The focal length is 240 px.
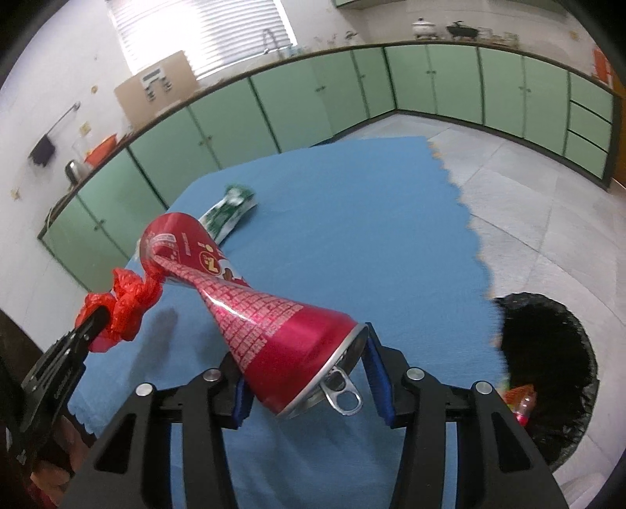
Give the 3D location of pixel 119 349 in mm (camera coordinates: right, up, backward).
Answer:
(-265, -114, -233)

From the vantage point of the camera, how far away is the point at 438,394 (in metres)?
0.061

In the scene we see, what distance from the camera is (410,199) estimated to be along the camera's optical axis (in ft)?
0.783

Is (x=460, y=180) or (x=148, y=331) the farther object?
(x=460, y=180)

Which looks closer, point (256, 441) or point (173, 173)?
point (256, 441)

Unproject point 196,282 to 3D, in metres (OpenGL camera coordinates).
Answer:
(-0.048, -0.007, -0.090)

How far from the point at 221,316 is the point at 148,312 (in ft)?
0.859

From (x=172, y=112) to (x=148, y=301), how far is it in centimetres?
146.0

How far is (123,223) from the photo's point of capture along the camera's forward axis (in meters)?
1.181

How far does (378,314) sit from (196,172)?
1553mm

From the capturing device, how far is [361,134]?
1.752 meters

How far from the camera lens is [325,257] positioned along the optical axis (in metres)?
0.226

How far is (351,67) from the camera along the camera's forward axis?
4.822ft

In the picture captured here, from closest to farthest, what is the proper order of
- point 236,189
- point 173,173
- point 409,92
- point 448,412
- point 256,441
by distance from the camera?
point 448,412
point 256,441
point 236,189
point 173,173
point 409,92

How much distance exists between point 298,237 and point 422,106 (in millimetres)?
2304

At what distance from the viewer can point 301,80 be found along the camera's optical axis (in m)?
1.347

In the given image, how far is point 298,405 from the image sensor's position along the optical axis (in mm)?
70
